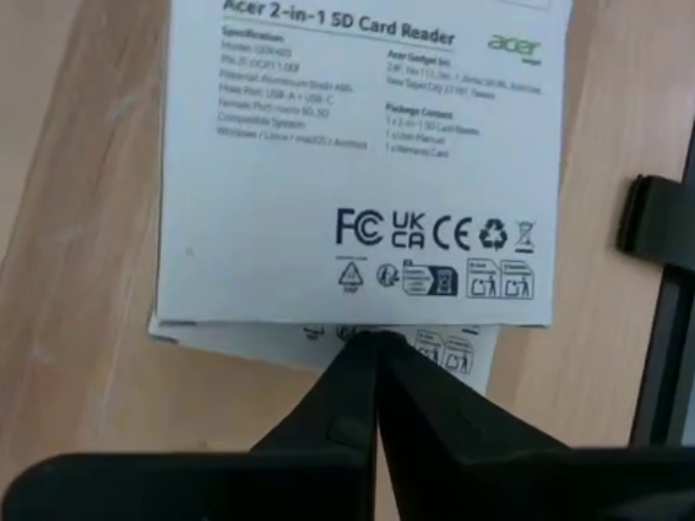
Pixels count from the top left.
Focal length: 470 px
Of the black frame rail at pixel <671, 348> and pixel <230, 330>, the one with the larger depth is the black frame rail at pixel <671, 348>.
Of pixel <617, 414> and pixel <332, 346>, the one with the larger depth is pixel <617, 414>.
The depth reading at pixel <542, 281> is 9.7 centimeters.
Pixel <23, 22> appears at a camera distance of 10.0 centimeters.
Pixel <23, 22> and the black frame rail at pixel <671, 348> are 19.7 centimeters apart.
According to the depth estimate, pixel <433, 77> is 9.0 centimeters from the camera.
